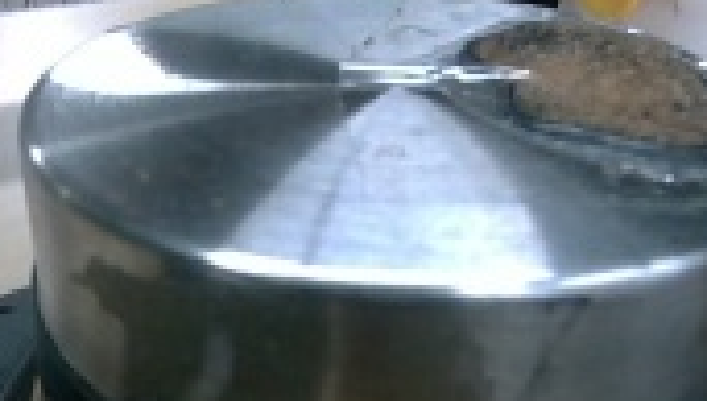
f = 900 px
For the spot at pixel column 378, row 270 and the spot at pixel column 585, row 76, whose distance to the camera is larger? the spot at pixel column 585, row 76
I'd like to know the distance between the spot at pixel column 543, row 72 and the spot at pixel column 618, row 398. 1.3 inches
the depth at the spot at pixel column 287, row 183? 2.5 inches
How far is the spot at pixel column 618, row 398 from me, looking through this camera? 2.4 inches
